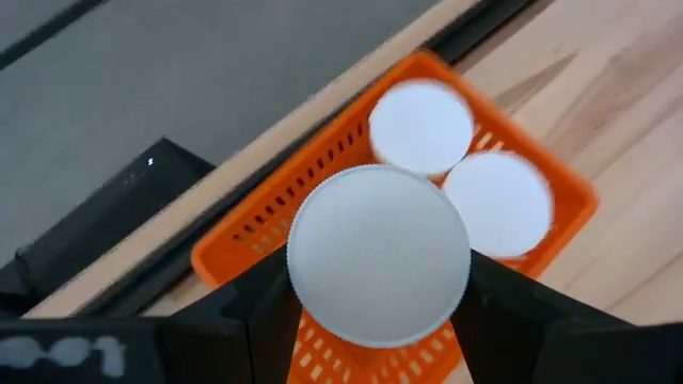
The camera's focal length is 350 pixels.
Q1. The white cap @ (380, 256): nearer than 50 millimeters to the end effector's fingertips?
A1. Yes

